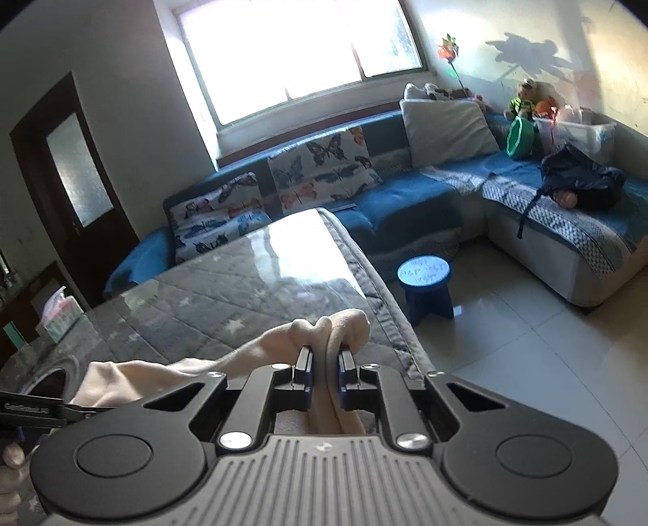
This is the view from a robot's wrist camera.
the spot at (149, 104) ↔ the spot at (93, 215) distance (metres) = 1.3
deeper of the spot at (260, 235) and the spot at (448, 113) = spot at (448, 113)
Euclidean distance the spot at (260, 235) to the spot at (448, 113) (metres) = 1.7
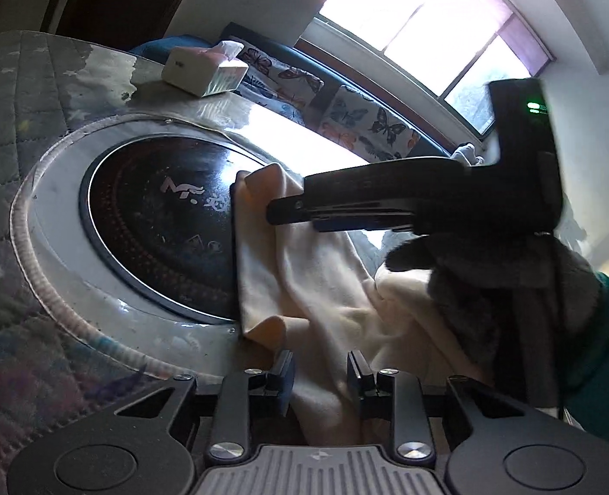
the spot at (348, 148) ↔ the spot at (544, 141) distance (metres) = 1.8
deeper of the spot at (435, 20) and the spot at (233, 288) = spot at (435, 20)
Euclidean distance the spot at (189, 229) to the spot at (435, 20) (metres) = 3.1
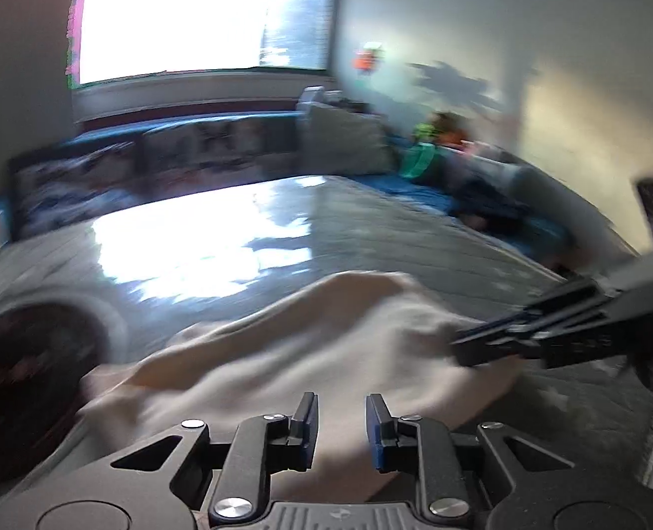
the spot at (210, 454) ↔ the spot at (646, 316) distance (metres) = 0.2
deeper of the spot at (646, 316) and the spot at (554, 179) = spot at (554, 179)
Euclidean distance the spot at (538, 93) to the spot at (589, 208) (metres) = 0.7
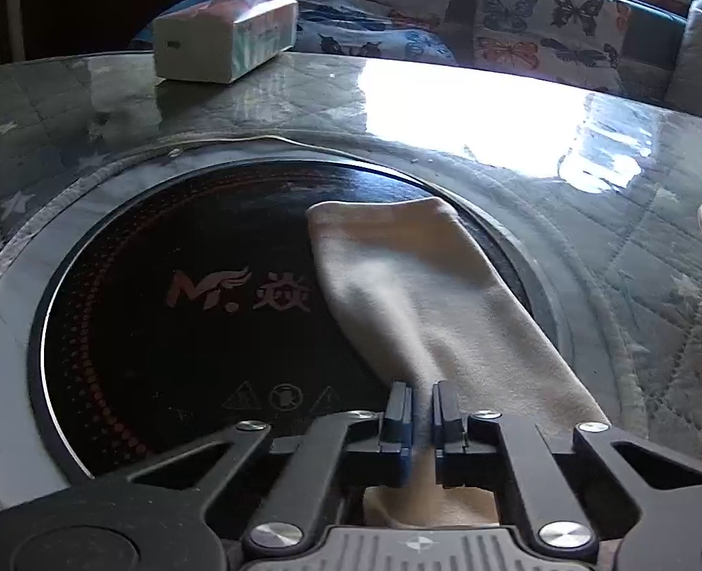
the spot at (344, 98) ↔ the spot at (11, 250) distance (metres) = 0.3
deeper of the spot at (156, 179) and the spot at (46, 39) = spot at (46, 39)
Euclidean distance the spot at (46, 39) to the spot at (156, 179) (metres) = 2.4
